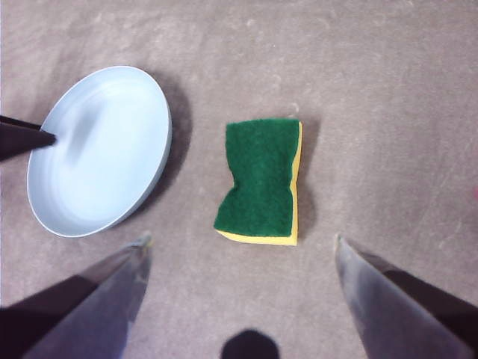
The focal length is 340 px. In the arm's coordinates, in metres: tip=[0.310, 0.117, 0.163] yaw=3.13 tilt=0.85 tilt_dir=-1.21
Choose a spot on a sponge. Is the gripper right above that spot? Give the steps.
Sponge: at (259, 182)
Going straight down, the gripper lands at: (315, 283)
Gap right in the image ≈ -0.034 m
Gap up in the image ≈ 0.076 m
Image right, in the arm's axes = (cos(yaw), sin(yaw)) = (cos(3.13), sin(3.13)) = (-1.000, 0.012)
Image up, in the arm's axes = (-sin(yaw), cos(yaw)) = (-0.012, -1.000)
Move = gap right * image right + gap up * image up = -0.034 * (-1.000, 0.012) + 0.076 * (-0.012, -1.000) = (0.033, -0.076) m
New position = tip + move = (0.310, 0.117) + (0.033, -0.076) = (0.343, 0.041) m
Length of the move = sqrt(0.033^2 + (-0.076)^2) = 0.083 m
Lined up (within 0.02 m)? 0.083 >= 0.02, so no
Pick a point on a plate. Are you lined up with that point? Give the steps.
Plate: at (101, 149)
Going straight down, the gripper lands at: (315, 283)
Gap right in the image ≈ -0.242 m
Gap up in the image ≈ 0.158 m
Image right, in the arm's axes = (cos(yaw), sin(yaw)) = (cos(3.13), sin(3.13)) = (-1.000, 0.012)
Image up, in the arm's axes = (-sin(yaw), cos(yaw)) = (-0.012, -1.000)
Move = gap right * image right + gap up * image up = -0.242 * (-1.000, 0.012) + 0.158 * (-0.012, -1.000) = (0.240, -0.161) m
New position = tip + move = (0.310, 0.117) + (0.240, -0.161) = (0.550, -0.044) m
Length of the move = sqrt(0.240^2 + (-0.161)^2) = 0.289 m
Lined up (within 0.02 m)? 0.289 >= 0.02, so no
